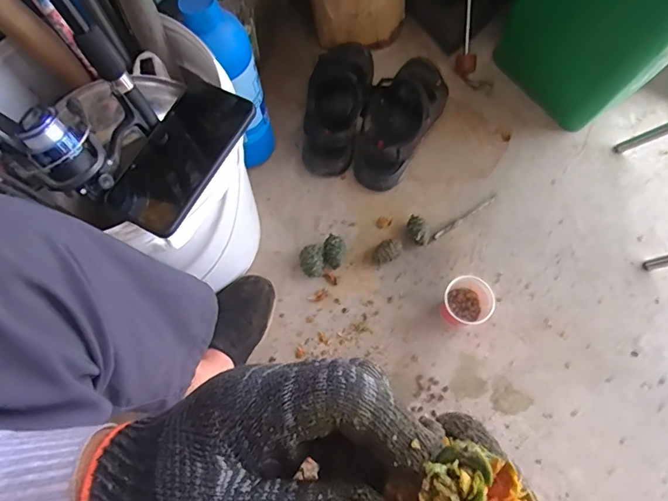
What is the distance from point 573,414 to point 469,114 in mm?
550

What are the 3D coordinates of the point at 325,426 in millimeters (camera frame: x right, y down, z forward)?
(-3, 65, 174)

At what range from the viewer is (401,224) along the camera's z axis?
2.639 feet

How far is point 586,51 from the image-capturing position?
76.7 centimetres

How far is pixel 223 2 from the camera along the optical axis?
0.721 meters

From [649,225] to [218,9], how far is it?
2.535ft

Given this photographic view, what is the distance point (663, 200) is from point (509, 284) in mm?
332

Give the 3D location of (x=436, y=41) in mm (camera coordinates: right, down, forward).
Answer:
(204, -417, 932)

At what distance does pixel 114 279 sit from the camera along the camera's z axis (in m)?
0.361

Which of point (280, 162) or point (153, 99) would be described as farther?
point (280, 162)

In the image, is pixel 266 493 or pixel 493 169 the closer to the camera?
pixel 266 493

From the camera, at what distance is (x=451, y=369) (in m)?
0.732

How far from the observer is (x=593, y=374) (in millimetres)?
726

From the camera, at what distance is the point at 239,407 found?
17.9 cm

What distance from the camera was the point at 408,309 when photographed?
764 millimetres

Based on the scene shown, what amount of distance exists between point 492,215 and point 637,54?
1.037 feet

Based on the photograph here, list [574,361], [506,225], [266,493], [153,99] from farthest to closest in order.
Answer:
[506,225], [574,361], [153,99], [266,493]

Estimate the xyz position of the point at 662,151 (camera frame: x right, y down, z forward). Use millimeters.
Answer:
(613, -184, 874)

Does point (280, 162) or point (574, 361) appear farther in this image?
point (280, 162)

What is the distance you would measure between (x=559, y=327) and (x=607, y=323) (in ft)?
0.256

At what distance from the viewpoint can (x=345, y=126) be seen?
76.8 centimetres

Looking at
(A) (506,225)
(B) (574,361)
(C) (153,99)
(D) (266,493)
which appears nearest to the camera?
(D) (266,493)

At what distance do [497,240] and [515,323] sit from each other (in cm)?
14.3
